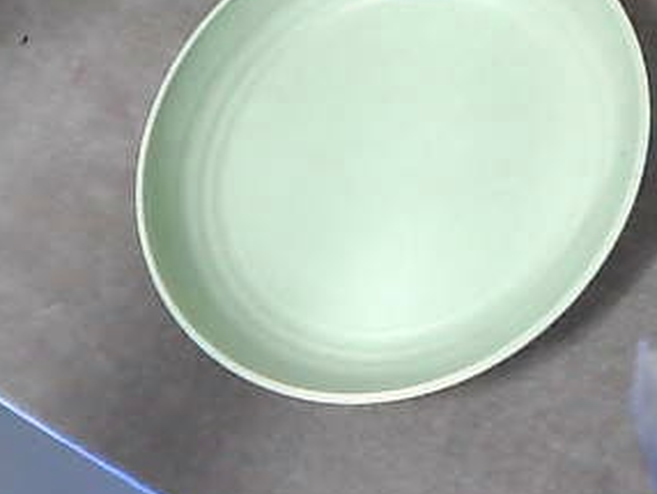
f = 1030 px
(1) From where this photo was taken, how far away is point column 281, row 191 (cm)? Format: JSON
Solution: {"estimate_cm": 41.3}
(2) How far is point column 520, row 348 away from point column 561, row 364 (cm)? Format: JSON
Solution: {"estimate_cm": 1.5}
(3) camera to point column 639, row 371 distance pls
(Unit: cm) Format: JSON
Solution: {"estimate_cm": 34.3}
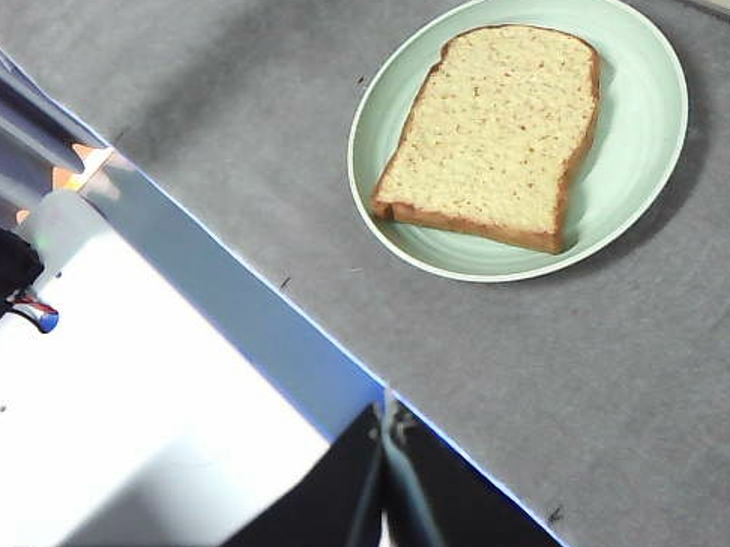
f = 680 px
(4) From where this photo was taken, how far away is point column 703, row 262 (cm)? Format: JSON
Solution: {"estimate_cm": 34.7}
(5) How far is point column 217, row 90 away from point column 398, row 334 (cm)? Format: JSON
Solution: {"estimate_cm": 26.5}
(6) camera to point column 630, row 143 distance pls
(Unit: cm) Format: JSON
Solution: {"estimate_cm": 38.6}
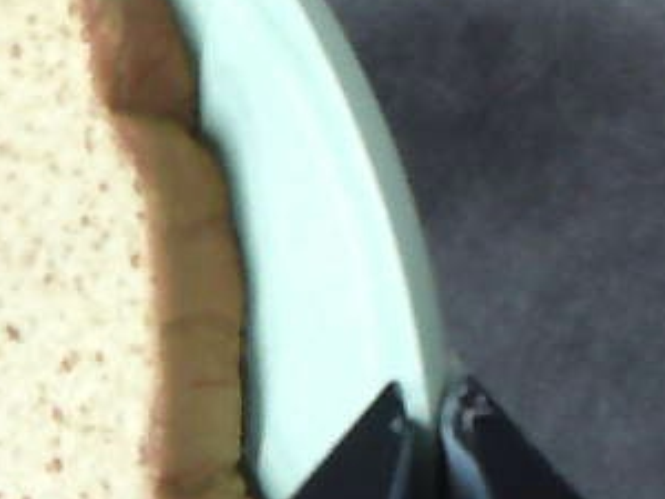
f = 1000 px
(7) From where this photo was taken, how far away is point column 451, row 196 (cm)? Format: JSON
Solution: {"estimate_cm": 29.1}
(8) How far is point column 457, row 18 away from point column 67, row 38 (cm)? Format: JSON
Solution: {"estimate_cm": 15.8}
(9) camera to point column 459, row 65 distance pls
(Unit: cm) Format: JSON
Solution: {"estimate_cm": 30.2}
